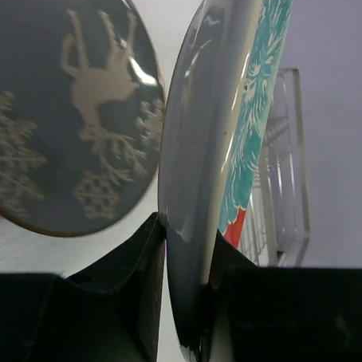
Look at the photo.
How much farther into the scene does the spot at (x=99, y=120) lie than the dark deer-patterned plate at (x=39, y=101)?
Answer: 49 millimetres
Compared with the spot at (x=192, y=352), is the spot at (x=124, y=119) closer to the camera?
Answer: no
distance the spot at (x=179, y=6) and the spot at (x=192, y=352)
Answer: 477 millimetres
Which one is closer up, the spot at (x=309, y=246) or the held plate at (x=210, y=148)?
Answer: the held plate at (x=210, y=148)
hey which is further back, the spot at (x=179, y=6) or the spot at (x=130, y=92)
Answer: the spot at (x=179, y=6)
Distance of the spot at (x=308, y=239) from the lens?
Answer: 905 millimetres
Estimate the distance that separates the held plate at (x=210, y=148) and the dark deer-patterned plate at (x=39, y=101).
Answer: 170 millimetres
What's the 3D distance the spot at (x=99, y=120) to the spot at (x=308, y=239)?
Answer: 813 millimetres
